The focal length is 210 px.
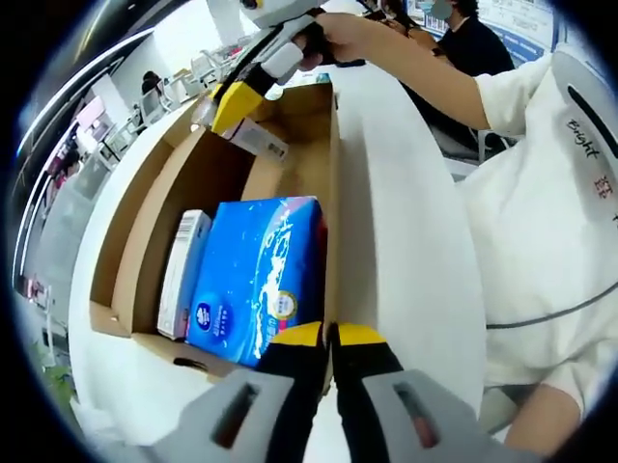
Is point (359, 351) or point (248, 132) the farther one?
point (248, 132)

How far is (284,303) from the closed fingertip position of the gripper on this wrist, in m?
0.023

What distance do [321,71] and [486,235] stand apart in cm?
58.3

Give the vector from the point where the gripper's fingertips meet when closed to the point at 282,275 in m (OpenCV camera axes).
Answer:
(-0.025, -0.023, 0.009)

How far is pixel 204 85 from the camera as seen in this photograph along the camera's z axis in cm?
257.4

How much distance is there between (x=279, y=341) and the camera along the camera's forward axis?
0.274ft

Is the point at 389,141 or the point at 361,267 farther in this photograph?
the point at 389,141

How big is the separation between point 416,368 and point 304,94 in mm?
323

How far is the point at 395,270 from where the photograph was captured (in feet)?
0.601

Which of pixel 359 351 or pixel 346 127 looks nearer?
pixel 359 351

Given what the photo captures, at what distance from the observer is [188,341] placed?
12.1 centimetres

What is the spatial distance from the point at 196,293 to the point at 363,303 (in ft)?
0.476

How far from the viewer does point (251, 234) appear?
15.1 cm

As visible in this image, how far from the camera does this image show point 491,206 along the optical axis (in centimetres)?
17.3

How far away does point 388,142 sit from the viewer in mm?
265

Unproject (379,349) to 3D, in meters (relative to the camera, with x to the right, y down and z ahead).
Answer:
(0.025, 0.050, 0.076)

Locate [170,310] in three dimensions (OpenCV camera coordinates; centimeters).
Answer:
(-12.6, 6.2, 12.5)

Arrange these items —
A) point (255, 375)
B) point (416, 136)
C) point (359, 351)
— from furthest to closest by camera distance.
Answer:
point (416, 136) → point (359, 351) → point (255, 375)

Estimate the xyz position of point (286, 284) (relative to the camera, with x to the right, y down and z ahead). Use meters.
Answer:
(-0.024, 0.033, 0.131)

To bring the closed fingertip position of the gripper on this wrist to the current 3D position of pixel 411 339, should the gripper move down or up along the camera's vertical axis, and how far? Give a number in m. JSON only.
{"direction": "down", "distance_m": 0.042}

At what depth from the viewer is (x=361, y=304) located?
0.573 feet

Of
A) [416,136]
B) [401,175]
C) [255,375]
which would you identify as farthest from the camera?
[416,136]

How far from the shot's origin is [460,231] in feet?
0.619

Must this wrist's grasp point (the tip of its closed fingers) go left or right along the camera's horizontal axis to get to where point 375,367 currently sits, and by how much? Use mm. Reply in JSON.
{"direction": "right", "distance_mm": 22}

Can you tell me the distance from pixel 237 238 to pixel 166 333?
10.5 centimetres

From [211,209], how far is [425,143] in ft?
1.003

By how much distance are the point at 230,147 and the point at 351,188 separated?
0.174 m
